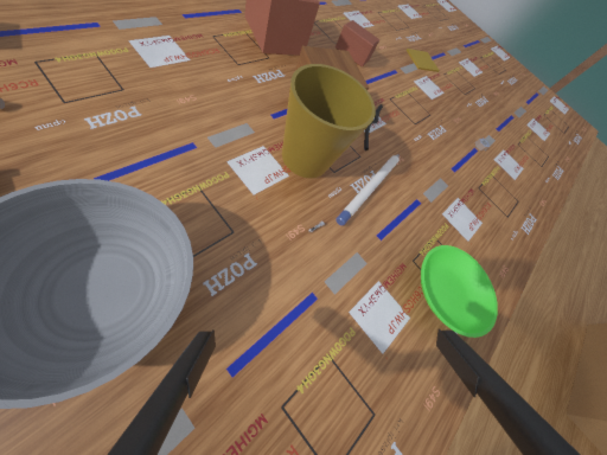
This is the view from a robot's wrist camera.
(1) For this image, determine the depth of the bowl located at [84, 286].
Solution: About 16.1 centimeters from the camera.
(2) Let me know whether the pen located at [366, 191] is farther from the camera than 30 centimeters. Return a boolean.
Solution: False
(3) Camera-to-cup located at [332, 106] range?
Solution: Looks like 24.1 centimeters.
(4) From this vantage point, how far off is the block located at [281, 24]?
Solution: I'd say 29.6 centimeters.
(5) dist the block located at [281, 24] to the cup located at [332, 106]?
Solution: roughly 14.3 centimeters
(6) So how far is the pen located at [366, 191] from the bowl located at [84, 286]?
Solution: About 23.8 centimeters.
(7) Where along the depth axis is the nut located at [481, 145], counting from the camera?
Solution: Around 37.3 centimeters.
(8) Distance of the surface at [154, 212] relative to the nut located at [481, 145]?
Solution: Best guess: 42.8 centimeters.
